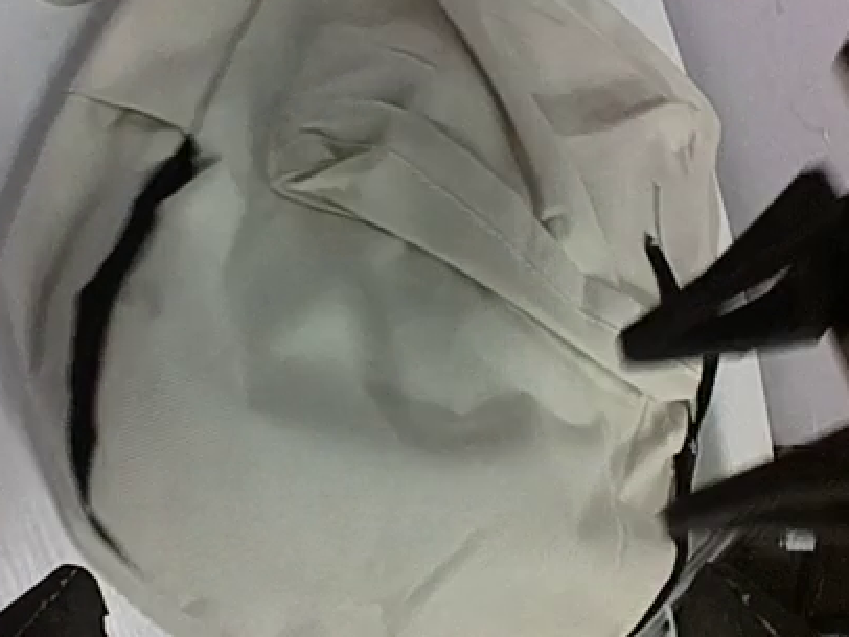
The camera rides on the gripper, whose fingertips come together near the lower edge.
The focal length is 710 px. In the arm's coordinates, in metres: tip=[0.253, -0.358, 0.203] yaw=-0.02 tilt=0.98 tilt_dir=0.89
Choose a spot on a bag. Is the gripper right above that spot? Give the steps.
Bag: pixel (320, 266)
Going straight down, the gripper lands at: (103, 513)
Gap right in the image ≈ 0.069 m
Gap up in the image ≈ 0.085 m
Image right, in the arm's axes = (cos(yaw), sin(yaw)) = (cos(-0.02), sin(-0.02)) = (1.000, -0.020)
Image up, in the arm's axes = (-sin(yaw), cos(yaw)) = (0.020, 1.000)
Move = gap right · image right + gap up · image up = 0.069 · (1.000, -0.020) + 0.085 · (0.020, 1.000) = (0.071, 0.084) m
Target = tip + move = (0.253, -0.358) + (0.071, 0.084) = (0.324, -0.274) m
Length of the move = √(0.071² + 0.084²) = 0.110 m
Lined up (within 0.02 m)? 0.110 ≥ 0.02, so no
